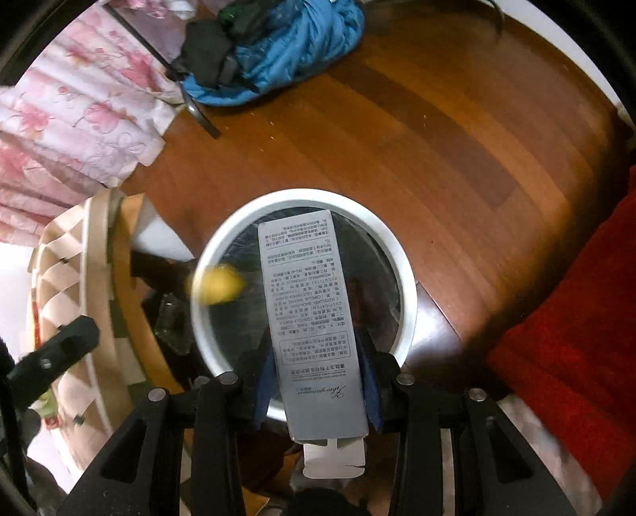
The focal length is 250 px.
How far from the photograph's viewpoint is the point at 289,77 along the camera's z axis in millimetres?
543

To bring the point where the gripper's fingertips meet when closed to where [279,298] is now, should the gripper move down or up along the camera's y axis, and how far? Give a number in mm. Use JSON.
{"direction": "up", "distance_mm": 25}

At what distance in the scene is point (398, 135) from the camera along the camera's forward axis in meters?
0.506

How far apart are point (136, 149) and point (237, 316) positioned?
2.832 feet

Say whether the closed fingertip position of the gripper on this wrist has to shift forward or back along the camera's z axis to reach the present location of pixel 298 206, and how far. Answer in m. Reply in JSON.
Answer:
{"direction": "forward", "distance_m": 0.128}

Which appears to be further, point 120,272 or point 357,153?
point 357,153

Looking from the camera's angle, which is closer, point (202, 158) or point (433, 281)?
point (433, 281)

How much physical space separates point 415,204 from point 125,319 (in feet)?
1.918

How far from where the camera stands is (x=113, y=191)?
1.003 ft

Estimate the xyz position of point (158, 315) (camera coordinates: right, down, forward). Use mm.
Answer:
(-397, 115, 517)

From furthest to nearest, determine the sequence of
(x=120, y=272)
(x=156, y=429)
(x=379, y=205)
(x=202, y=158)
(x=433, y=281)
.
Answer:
(x=202, y=158) > (x=379, y=205) > (x=433, y=281) > (x=120, y=272) > (x=156, y=429)

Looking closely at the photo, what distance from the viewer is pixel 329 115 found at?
56.3 cm

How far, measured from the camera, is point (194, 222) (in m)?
0.640

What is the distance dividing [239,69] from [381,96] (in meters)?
0.389

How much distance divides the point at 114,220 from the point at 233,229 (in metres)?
0.266

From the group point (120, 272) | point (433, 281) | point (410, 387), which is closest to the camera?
point (410, 387)

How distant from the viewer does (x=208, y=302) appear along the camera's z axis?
27.4cm

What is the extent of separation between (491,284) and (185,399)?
1.774ft

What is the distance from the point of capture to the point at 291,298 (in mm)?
100

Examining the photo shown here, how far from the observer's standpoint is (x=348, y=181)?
528mm

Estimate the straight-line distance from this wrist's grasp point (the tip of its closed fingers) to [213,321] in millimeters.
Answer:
197

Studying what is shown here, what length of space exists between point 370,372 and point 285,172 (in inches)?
22.64

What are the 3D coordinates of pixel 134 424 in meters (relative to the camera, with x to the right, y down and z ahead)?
(-0.055, 0.047, 0.047)

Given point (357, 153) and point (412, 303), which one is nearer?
point (412, 303)

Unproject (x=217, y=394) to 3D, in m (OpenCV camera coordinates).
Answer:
(-0.032, 0.041, 0.068)

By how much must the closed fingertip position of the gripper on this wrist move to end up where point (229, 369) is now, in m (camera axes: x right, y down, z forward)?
(-0.103, 0.080, 0.129)

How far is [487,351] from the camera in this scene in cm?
40.4
